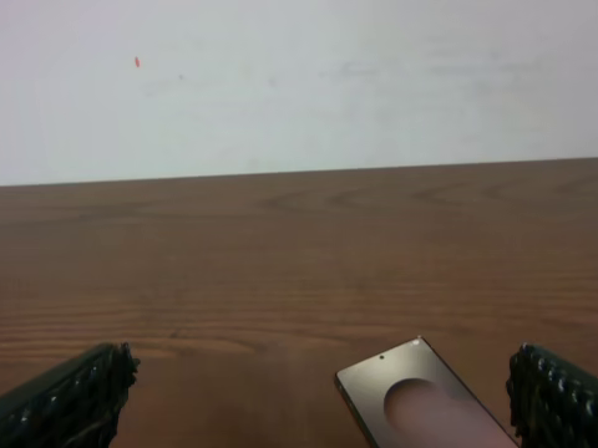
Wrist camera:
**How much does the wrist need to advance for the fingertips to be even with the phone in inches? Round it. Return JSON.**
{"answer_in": 4}

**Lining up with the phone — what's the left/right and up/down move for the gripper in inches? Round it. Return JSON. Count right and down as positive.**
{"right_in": 2, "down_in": 6}

